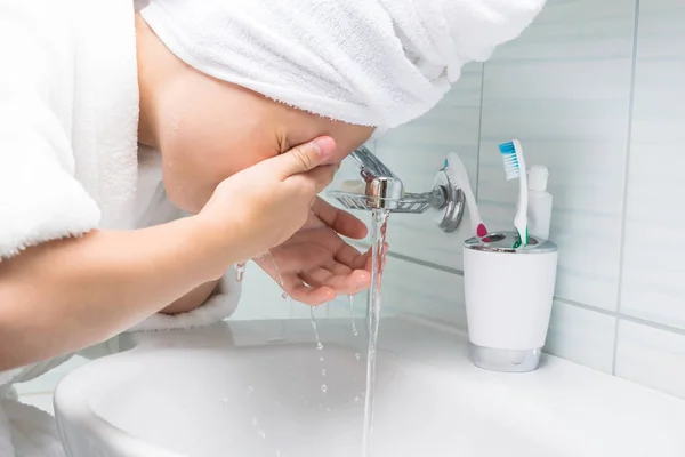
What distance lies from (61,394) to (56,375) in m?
0.59

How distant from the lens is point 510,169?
0.81 m

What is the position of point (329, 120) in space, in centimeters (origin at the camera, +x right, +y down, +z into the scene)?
(-1, -10, 74)

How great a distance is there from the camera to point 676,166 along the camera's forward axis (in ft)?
2.41

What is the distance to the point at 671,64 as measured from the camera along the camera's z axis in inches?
28.8

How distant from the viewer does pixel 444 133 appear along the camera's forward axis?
1.02 meters

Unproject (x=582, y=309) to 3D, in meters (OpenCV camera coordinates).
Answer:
(0.25, 0.08, 0.83)

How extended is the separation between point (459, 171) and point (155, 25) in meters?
0.37

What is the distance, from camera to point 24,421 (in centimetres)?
79

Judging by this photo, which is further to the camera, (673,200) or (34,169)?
(673,200)

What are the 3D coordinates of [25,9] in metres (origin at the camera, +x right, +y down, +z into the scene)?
(-0.27, -0.19, 0.69)

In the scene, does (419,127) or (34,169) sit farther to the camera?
(419,127)

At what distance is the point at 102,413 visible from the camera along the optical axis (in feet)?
2.35

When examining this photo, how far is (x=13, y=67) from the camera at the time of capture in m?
0.64

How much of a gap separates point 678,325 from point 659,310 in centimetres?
2

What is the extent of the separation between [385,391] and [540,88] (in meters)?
0.37

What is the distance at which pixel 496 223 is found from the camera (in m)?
0.94

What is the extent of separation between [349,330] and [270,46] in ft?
1.46

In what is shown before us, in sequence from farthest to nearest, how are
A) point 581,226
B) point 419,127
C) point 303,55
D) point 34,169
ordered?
1. point 419,127
2. point 581,226
3. point 303,55
4. point 34,169

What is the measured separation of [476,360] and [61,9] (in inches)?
21.2

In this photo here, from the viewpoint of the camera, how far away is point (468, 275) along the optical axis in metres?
0.83

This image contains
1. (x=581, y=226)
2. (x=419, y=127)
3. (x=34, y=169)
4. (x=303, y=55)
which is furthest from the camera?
(x=419, y=127)
